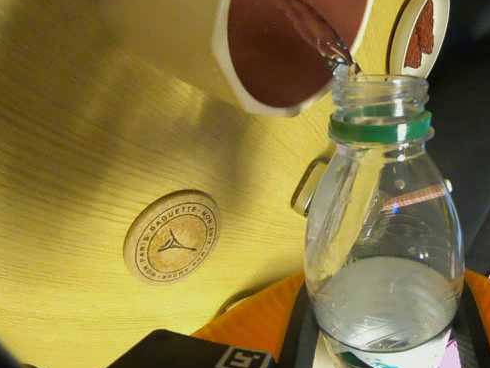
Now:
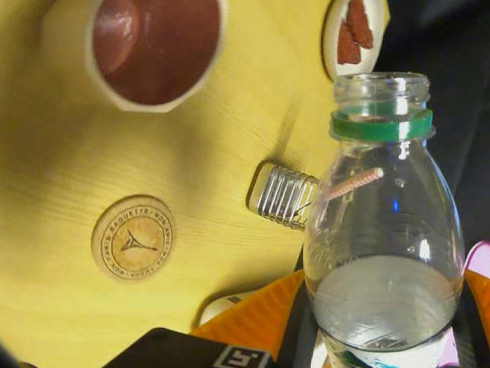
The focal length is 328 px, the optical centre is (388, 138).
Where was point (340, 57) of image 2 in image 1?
[406, 60]
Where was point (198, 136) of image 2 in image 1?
[256, 127]
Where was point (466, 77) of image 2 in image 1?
out of view
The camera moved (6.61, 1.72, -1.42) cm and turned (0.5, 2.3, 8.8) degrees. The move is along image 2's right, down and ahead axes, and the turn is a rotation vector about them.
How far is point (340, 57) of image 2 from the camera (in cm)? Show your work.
Match in image 1: (406, 60)
Lens distortion: too large to triangulate
Depth: about 57.1 cm
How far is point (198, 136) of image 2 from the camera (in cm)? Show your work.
Match in image 1: (256, 127)
Lens distortion: too large to triangulate
Depth: about 29.8 cm
